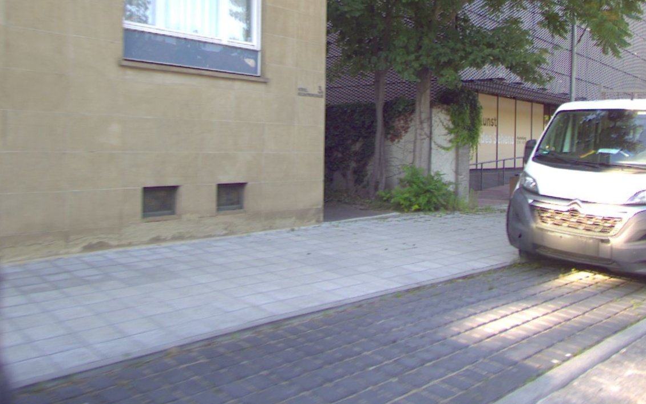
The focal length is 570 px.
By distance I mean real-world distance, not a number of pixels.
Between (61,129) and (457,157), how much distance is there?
920cm

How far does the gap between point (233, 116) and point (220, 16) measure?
1473 mm

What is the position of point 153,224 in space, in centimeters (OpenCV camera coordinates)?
(-228, 28, 755)

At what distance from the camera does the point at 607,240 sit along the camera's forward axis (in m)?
6.28

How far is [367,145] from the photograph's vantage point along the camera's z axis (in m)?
13.6

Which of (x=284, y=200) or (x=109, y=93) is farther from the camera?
(x=284, y=200)

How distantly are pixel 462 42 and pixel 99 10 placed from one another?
669 cm

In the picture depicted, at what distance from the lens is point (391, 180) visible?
1337cm

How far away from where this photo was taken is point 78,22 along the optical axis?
6544 millimetres

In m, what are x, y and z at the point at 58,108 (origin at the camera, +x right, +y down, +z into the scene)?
(-3.15, -1.06, 6.51)

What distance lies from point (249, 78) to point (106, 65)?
2295 millimetres

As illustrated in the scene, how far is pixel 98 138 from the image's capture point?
6.90m

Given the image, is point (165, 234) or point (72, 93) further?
point (165, 234)

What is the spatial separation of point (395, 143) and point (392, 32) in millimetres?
2608

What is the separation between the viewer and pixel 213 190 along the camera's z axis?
8.22 m

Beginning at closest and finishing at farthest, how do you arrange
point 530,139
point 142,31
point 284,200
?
point 142,31, point 530,139, point 284,200

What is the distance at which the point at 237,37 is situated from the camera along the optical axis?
8.80 m

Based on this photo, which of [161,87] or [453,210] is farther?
[453,210]

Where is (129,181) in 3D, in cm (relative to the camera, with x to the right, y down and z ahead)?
(-251, -26, 725)

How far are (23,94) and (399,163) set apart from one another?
8657mm

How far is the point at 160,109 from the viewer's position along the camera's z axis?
7.48 m

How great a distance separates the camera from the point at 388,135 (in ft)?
43.5

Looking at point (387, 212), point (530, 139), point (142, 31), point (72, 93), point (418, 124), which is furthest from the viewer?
point (418, 124)
